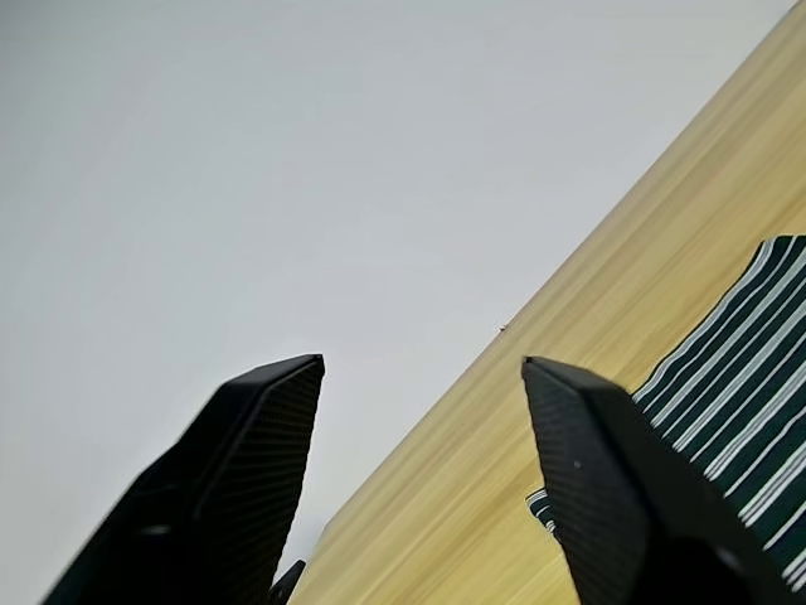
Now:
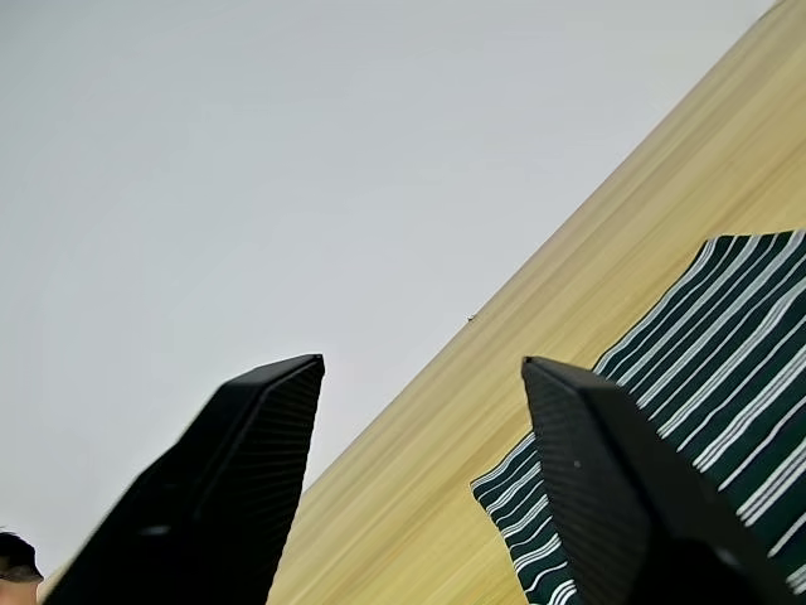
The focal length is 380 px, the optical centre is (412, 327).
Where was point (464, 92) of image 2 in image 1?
[491, 104]
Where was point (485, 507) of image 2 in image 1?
[545, 523]
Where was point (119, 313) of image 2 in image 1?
[163, 334]
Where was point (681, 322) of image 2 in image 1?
[745, 326]
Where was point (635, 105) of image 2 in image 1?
[667, 105]
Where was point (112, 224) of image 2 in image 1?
[156, 250]
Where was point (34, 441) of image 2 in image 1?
[84, 460]
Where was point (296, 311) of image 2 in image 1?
[332, 327]
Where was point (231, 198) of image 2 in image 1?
[267, 219]
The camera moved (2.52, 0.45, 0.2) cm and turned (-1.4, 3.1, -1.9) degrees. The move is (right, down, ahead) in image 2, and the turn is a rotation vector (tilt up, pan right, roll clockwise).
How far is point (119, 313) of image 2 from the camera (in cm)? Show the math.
Match in image 1: (163, 334)
Lens distortion: small
With the camera's turn undone = (163, 334) rotated by (1.4, -3.1, 1.9) degrees = (133, 316)
Disparity in x = 133 - 119 = 14 px
Pixels from centre = 133 - 412 = -279 px
Depth = (focal length · move right - pixels from centre · move ahead) / disparity = (380 · 2.52 - (-279) · 0.2) / 14 = (957.6 - (-55.8)) / 14 = 1013.4 / 14 = 72.4 cm
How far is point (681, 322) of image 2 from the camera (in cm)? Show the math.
Match in image 1: (745, 326)
Lens distortion: small
With the camera's turn undone = (745, 326) rotated by (1.4, -3.1, 1.9) degrees = (710, 327)
Disparity in x = 710 - 681 = 29 px
Pixels from centre = 710 - 412 = 298 px
Depth = (focal length · move right - pixels from centre · move ahead) / disparity = (380 · 2.52 - 298 · 0.2) / 29 = (957.6 - 59.6) / 29 = 898 / 29 = 31.0 cm
